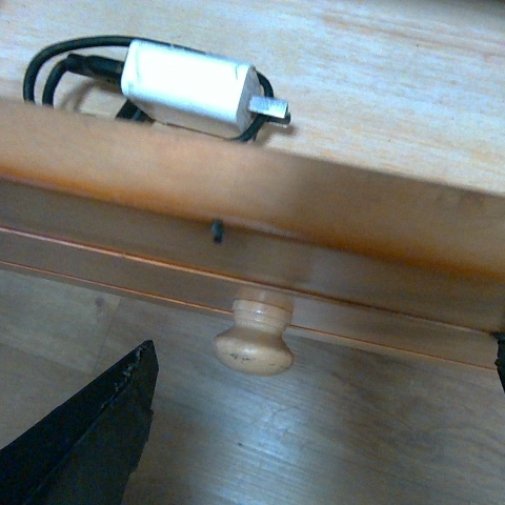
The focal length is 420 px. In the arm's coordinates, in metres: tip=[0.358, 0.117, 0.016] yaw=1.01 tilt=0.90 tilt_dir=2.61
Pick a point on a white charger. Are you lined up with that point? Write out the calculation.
White charger: at (192, 104)
Spot straight below the gripper: (301, 406)
Gap right in the image: about -0.043 m
Gap up in the image: about 0.087 m
Image right, in the arm's axes = (cos(yaw), sin(yaw)) = (cos(1.01), sin(1.01)) = (0.532, 0.847)
Image up, in the arm's axes = (-sin(yaw), cos(yaw)) = (-0.847, 0.532)
Move = gap right * image right + gap up * image up = -0.043 * (0.532, 0.847) + 0.087 * (-0.847, 0.532) = (-0.097, 0.010) m
Goal = tip + move = (0.358, 0.117) + (-0.097, 0.010) = (0.261, 0.127) m
Length of the move = sqrt((-0.097)^2 + 0.010^2) = 0.098 m
Lined up (within 0.02 m)? 0.098 >= 0.02, so no
